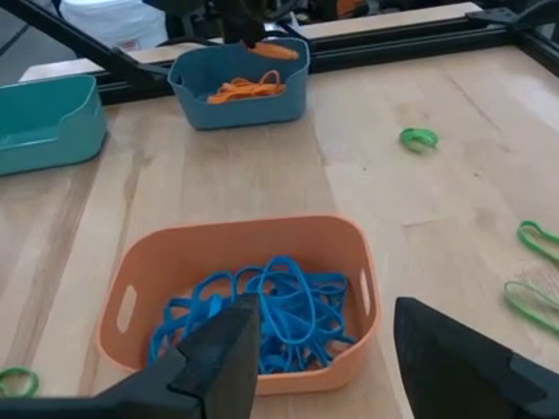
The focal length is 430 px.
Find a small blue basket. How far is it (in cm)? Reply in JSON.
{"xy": [206, 67], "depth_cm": 52.0}
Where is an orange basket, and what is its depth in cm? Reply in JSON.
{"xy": [180, 254], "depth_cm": 29.4}
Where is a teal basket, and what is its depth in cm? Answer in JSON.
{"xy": [22, 126], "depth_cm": 51.0}
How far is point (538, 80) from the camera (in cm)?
50.0
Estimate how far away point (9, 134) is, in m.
0.507
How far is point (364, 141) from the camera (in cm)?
44.3
